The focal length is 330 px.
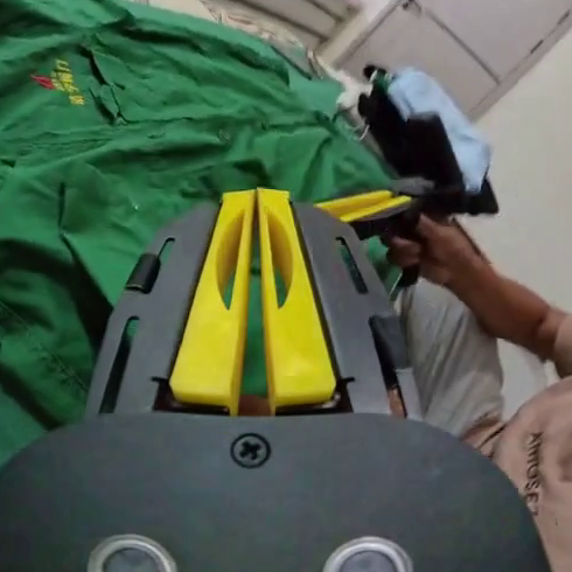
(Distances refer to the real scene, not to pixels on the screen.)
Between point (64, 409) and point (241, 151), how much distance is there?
1.272ft

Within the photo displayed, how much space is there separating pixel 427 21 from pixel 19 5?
2.907 meters

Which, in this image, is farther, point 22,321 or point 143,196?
point 143,196

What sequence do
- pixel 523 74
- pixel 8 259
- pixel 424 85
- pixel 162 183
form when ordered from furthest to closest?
1. pixel 523 74
2. pixel 424 85
3. pixel 162 183
4. pixel 8 259

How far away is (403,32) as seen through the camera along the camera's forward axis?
207.0cm

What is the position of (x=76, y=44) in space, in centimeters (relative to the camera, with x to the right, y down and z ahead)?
(-28.6, -30.7, 30.0)

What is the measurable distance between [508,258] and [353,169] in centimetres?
224.9

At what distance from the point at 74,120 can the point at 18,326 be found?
231 millimetres

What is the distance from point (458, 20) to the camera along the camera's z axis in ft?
6.050

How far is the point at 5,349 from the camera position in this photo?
163 millimetres

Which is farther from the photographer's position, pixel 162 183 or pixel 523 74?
pixel 523 74

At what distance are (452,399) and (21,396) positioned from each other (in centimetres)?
57.1

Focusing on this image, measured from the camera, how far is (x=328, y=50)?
2402 mm

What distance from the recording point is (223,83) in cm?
52.3

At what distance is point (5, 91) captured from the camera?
0.212 m

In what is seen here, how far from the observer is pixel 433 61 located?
2101 millimetres

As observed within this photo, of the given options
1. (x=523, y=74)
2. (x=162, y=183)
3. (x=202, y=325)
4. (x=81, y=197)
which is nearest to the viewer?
(x=202, y=325)

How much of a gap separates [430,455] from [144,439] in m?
0.051

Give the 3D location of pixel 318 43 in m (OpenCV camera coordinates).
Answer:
(0.327, -2.115, 2.372)

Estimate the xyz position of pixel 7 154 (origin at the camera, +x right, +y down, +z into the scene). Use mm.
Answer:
(-244, -99, 205)

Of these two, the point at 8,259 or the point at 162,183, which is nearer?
the point at 8,259

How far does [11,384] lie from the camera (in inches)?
6.45

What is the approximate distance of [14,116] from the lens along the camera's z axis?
22.2cm
